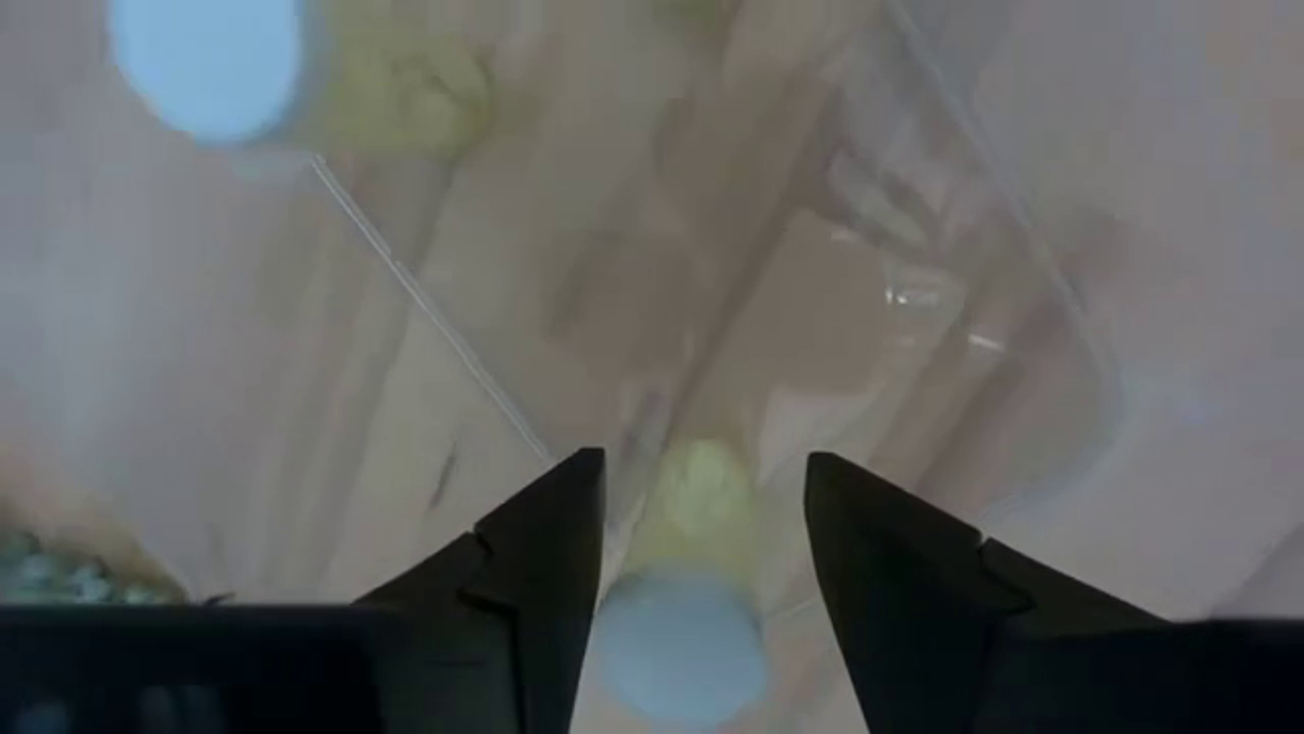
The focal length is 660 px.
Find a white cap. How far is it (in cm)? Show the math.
Position in the image: (210, 54)
Opposite edges: (123, 72), (306, 72)
Span in pixels = 306 - 123 = 183 px
True span ≈ 2.4 cm
Distance = focal length × true span / span in pixels = 660 × 2.4 / 183 = 8.7 cm
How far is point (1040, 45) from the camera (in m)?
0.128
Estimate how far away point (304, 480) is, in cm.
17.3
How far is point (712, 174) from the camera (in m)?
0.141
